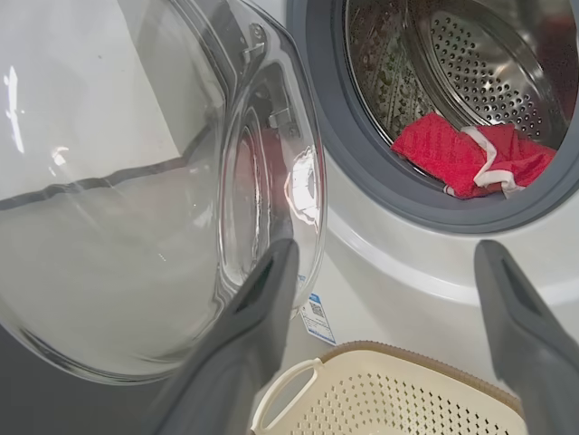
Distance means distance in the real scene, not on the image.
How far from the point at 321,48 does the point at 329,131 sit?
0.087 metres

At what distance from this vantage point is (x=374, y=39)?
0.610 m

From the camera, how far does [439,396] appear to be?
0.494 meters

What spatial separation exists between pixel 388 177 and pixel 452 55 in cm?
29.1

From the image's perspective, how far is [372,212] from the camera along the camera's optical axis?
1.640 ft

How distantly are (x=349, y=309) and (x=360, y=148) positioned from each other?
23.4cm

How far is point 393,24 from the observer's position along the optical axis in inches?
24.85

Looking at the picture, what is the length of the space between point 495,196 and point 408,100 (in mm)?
292

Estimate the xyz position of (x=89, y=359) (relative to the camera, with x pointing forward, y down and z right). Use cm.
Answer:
(24.9, 7.1, -9.9)

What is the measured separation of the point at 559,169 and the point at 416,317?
10.27 inches

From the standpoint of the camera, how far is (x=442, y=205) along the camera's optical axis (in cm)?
44.6

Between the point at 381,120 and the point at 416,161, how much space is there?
0.248 feet

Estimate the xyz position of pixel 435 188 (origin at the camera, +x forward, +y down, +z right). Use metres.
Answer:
(0.467, -0.030, 0.160)

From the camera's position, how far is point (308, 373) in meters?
0.519

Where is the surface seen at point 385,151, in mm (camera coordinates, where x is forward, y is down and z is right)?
(498, -75, 111)

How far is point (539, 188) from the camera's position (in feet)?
1.096

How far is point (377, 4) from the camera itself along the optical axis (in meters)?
0.586

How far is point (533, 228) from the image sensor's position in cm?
35.9
